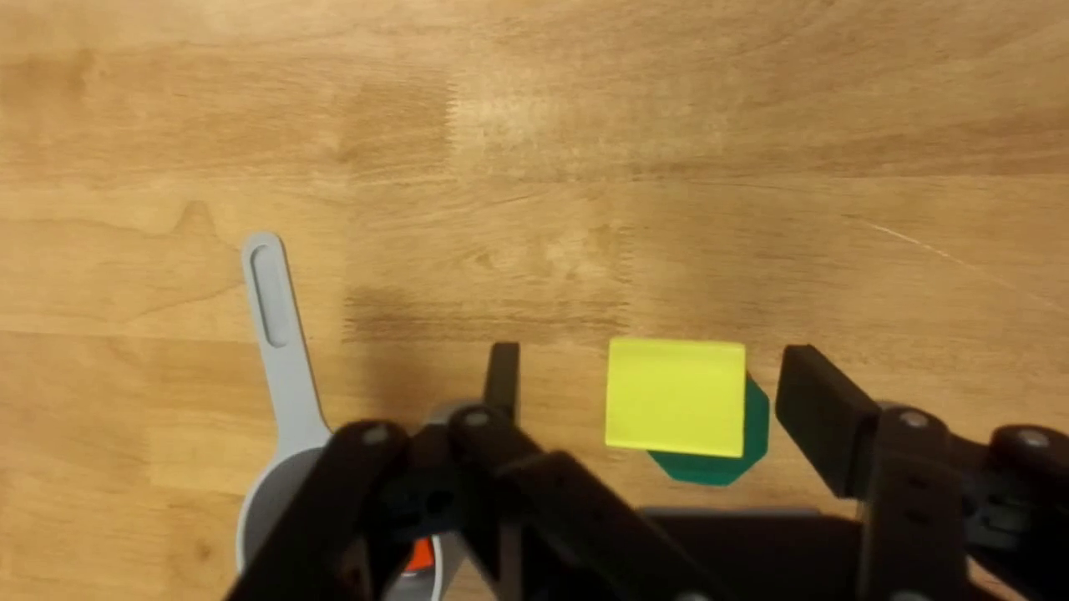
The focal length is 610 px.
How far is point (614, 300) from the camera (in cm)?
26.5
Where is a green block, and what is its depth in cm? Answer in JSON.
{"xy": [691, 468], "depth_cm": 17.9}
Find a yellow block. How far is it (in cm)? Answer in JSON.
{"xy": [677, 378], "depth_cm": 15.3}
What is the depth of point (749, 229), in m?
0.252
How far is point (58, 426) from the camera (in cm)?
33.5
